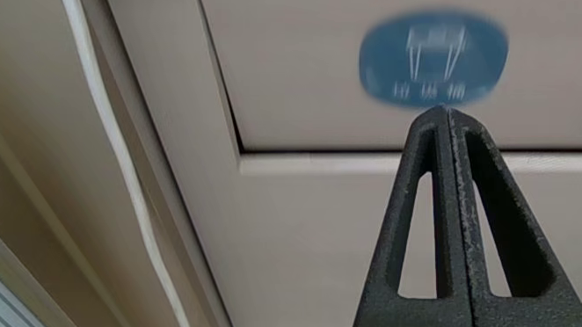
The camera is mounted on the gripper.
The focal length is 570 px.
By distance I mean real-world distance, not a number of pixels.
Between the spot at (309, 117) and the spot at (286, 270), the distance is 22.7 cm.
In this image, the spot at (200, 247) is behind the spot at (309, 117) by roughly 14.3 cm.
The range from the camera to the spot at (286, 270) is 60.9 cm.
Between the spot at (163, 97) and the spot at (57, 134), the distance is 7.0 cm.
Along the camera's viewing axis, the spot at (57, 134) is 39.4 cm out.
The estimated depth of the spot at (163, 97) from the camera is 41.8 cm.
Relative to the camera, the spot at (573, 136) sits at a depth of 42.6 cm.
